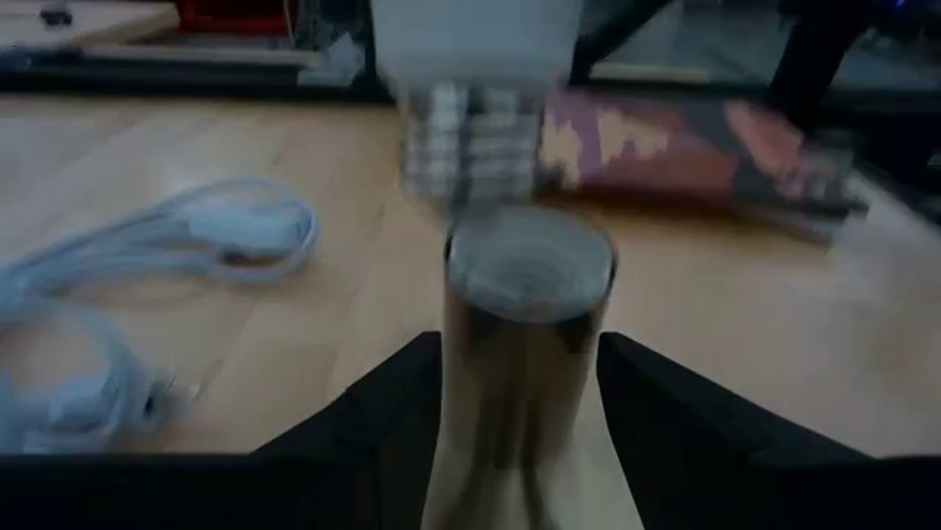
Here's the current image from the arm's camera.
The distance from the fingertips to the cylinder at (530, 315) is 18 millimetres.
